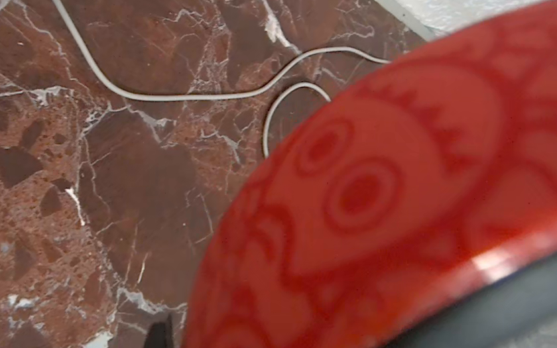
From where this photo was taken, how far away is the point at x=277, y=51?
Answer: 43.4 cm
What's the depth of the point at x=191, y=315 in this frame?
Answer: 7.5 cm
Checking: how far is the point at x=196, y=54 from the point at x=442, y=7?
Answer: 44.2 cm
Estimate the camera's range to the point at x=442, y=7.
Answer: 66.1 cm
